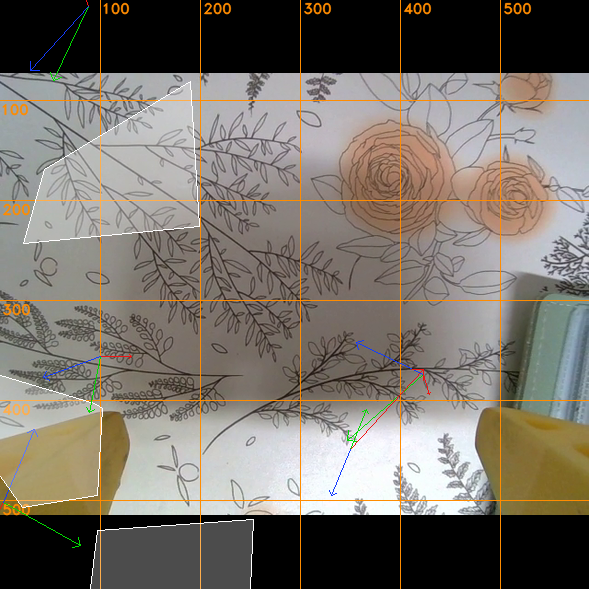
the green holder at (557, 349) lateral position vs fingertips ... Right by 9.1 cm
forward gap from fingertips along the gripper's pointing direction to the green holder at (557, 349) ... 3.7 cm
